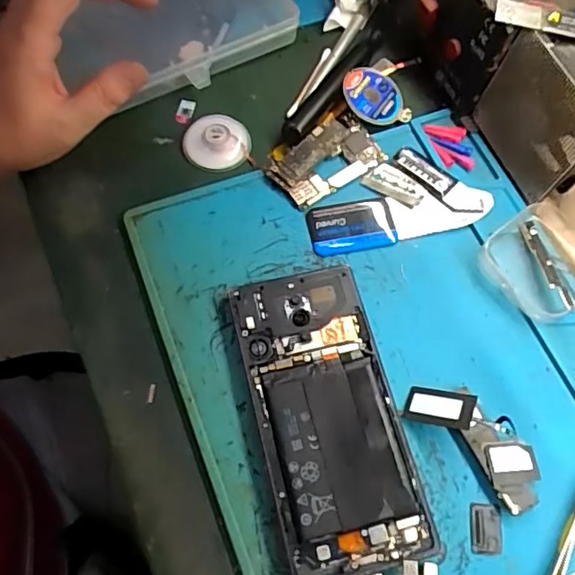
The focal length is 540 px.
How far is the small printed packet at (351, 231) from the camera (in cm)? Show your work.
Edges: (309, 235), (393, 221)
Real size ≈ 5.4 cm
Size in the image = √((393 − 309)² + (235 − 221)²) = 85 px
Distance from the camera = focal length × real size ÷ size in the image = 540 × 5.4 ÷ 85 = 34.3 cm
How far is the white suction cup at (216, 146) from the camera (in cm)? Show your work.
Edges: (181, 143), (251, 143)
Real size ≈ 4.7 cm
Size in the image = 251 − 181 = 70 px
Distance from the camera = focal length × real size ÷ size in the image = 540 × 4.7 ÷ 70 = 36.3 cm
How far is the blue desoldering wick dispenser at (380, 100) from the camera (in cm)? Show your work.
Edges: (346, 74), (409, 120)
Real size ≈ 5.5 cm
Size in the image = √((409 − 346)² + (120 − 74)²) = 78 px
Distance from the camera = focal length × real size ÷ size in the image = 540 × 5.5 ÷ 78 = 38.1 cm
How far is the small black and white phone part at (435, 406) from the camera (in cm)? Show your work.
Edges: (405, 402), (473, 413)
Real size ≈ 3.7 cm
Size in the image = √((473 − 405)² + (413 − 402)²) = 69 px
Distance from the camera = focal length × real size ÷ size in the image = 540 × 3.7 ÷ 69 = 29.0 cm
